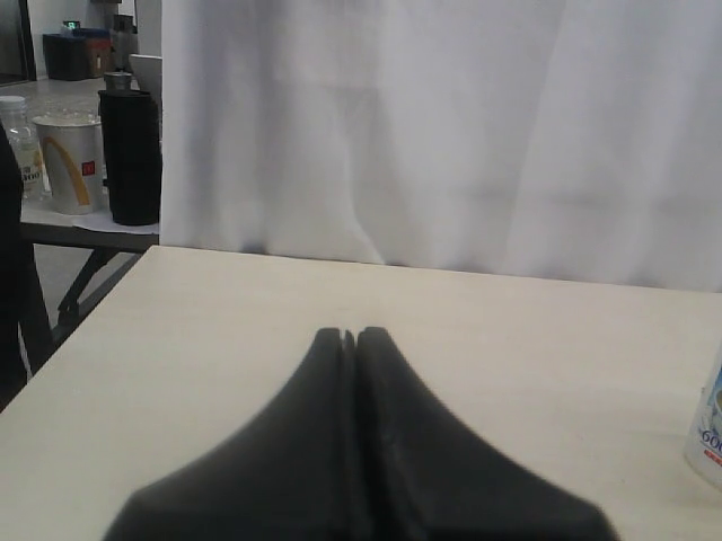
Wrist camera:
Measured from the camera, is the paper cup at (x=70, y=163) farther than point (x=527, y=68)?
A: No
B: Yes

B: Yes

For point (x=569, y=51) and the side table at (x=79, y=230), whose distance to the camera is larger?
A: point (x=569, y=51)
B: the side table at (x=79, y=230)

B: the side table at (x=79, y=230)

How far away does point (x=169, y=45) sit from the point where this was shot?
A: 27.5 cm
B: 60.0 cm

B: 60.0 cm

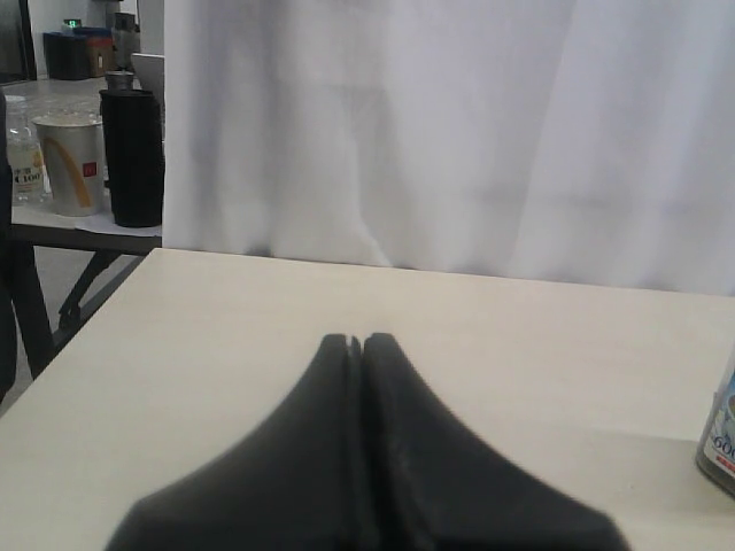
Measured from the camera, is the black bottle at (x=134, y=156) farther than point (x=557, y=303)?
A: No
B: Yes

B: Yes

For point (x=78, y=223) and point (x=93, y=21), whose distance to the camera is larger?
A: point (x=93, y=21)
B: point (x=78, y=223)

A: point (x=93, y=21)

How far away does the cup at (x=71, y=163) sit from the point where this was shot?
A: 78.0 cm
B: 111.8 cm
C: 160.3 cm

A: 78.0 cm

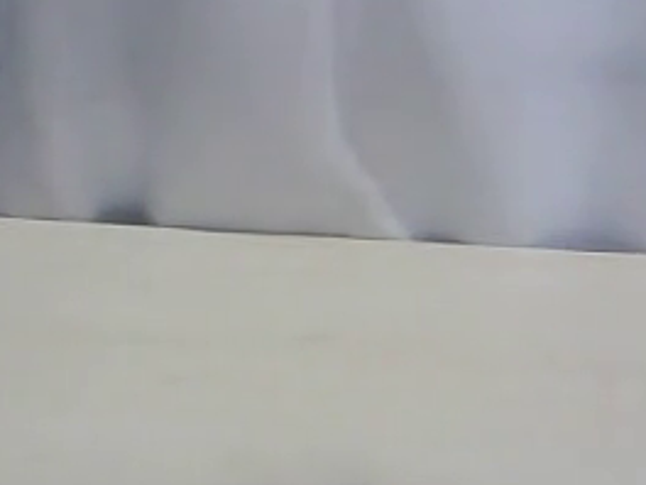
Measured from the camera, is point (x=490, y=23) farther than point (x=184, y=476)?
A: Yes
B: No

A: Yes

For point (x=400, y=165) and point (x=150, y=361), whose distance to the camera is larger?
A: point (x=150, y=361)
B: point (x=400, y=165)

B: point (x=400, y=165)

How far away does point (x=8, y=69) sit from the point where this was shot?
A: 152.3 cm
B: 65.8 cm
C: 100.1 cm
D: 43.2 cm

B: 65.8 cm

